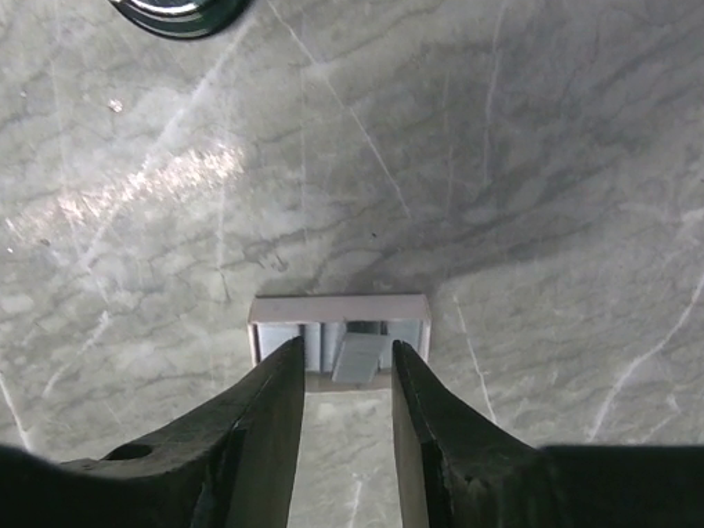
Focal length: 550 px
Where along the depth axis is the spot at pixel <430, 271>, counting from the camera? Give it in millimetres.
168mm
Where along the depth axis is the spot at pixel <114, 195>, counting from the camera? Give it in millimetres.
150mm
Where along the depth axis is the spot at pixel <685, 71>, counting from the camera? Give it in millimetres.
139mm
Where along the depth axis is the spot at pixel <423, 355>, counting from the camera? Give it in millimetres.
174mm
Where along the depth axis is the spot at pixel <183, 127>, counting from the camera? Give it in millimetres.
142mm
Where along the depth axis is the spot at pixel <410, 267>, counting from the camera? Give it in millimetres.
167mm
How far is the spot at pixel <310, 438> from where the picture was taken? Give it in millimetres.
205mm
